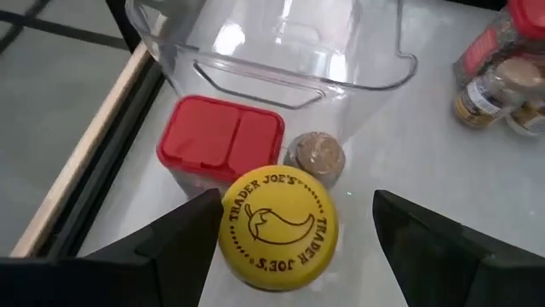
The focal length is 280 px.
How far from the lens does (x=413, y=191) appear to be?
0.234 m

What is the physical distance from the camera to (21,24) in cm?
139.8

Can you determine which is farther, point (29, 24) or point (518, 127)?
point (29, 24)

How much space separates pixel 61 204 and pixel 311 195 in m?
0.192

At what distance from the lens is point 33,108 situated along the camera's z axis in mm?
1202

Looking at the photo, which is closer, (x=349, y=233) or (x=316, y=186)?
(x=316, y=186)

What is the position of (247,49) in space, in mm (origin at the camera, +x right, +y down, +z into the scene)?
(-28, -112, 288)

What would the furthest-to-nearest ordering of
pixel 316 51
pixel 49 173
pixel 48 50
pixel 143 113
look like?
pixel 48 50 → pixel 49 173 → pixel 316 51 → pixel 143 113

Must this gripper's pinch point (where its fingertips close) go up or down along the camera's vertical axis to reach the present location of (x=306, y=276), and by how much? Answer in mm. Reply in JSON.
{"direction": "down", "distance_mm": 25}

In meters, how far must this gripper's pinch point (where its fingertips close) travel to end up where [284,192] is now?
0.008

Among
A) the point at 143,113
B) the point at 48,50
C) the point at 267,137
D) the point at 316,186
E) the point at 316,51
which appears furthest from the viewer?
the point at 48,50

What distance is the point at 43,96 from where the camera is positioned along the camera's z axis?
1.230 meters

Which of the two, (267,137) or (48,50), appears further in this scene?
(48,50)

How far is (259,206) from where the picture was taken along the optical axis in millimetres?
110

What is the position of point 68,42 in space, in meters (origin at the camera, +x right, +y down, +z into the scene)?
(-1.036, -0.572, 1.372)

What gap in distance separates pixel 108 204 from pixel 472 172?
1.010 feet

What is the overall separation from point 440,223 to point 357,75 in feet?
0.776

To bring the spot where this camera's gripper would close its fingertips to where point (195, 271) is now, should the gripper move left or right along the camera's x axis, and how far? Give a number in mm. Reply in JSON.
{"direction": "left", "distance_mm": 33}

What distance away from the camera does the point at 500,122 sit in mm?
271

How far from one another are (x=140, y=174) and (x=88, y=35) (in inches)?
62.40

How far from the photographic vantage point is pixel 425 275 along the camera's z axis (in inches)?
2.94

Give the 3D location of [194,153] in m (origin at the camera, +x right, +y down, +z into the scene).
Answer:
(-0.042, -0.001, 0.145)

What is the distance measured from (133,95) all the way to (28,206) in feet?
3.770

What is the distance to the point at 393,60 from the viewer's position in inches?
11.68

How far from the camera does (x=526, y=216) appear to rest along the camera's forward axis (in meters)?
0.231

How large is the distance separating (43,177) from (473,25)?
1.398m

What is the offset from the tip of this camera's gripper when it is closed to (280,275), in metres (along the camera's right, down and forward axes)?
(-0.008, 0.024, -0.010)
